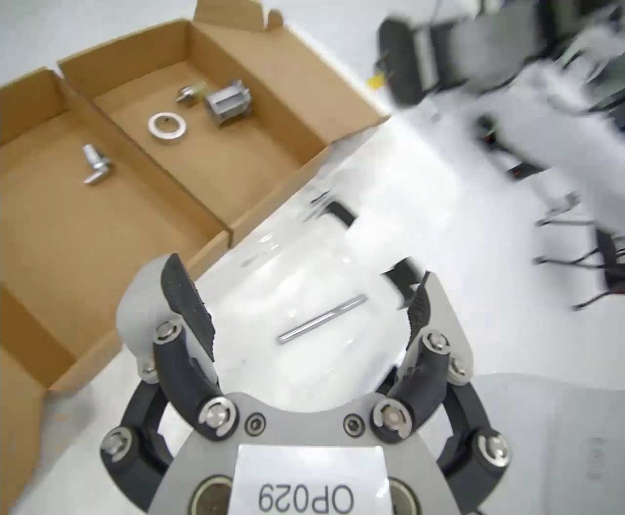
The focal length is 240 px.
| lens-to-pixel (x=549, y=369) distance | 1.475 meters |
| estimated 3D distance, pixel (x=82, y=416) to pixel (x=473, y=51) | 0.475 meters |
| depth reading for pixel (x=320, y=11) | 1.764 meters |
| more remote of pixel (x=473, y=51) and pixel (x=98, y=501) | pixel (x=98, y=501) |
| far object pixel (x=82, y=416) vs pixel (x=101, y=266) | pixel (x=101, y=266) |
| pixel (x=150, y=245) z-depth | 0.291 meters |
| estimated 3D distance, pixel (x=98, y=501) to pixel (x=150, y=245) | 0.277 meters |
